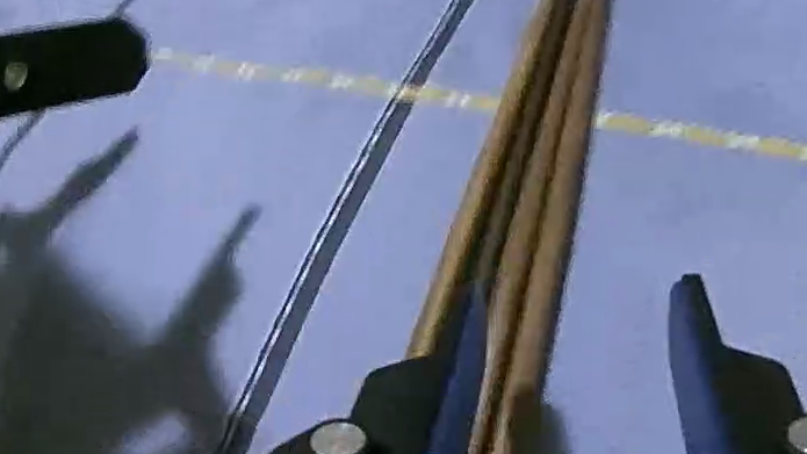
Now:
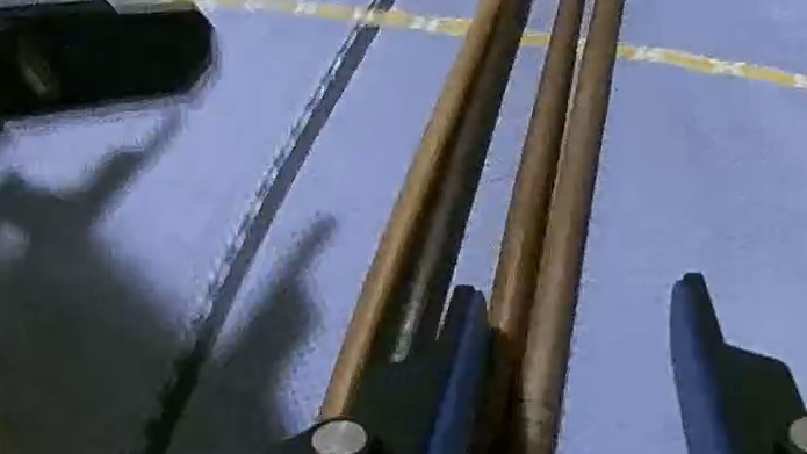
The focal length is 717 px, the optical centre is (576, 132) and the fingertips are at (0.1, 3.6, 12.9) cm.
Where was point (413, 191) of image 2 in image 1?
[449, 267]
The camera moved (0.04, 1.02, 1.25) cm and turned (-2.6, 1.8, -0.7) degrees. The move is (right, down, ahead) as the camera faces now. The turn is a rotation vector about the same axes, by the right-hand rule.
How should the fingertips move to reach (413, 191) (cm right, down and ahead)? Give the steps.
Match in image 1: (449, 267)
Lens distortion: small
Corrected for the turn = (449, 267) rotated by (2.6, -1.8, 0.7) degrees = (425, 233)
Disparity in y = 233 - 191 = 42 px
Pixels from centre = 233 - 132 = 101 px
Depth = (focal length · move down - pixels from centre · move ahead) / disparity = (717 · 1.02 - 101 · 1.25) / 42 = (731.34 - 126.25) / 42 = 605.09 / 42 = 14.4 cm
Right of the camera = (x - centre x) · depth / focal length = (413 - 576) · 14.4 / 717 = -3.3 cm
Down from the camera = (y - centre y) · depth / focal length = (191 - 132) · 14.4 / 717 = 1.2 cm
Offset = (right, down, depth) - fingertips = (-3.3, 1.2, 14.4) - (0.1, 3.6, 12.9) = (-3.4, -2.4, 1.5) cm
Would closing now pinch that exact spot? no
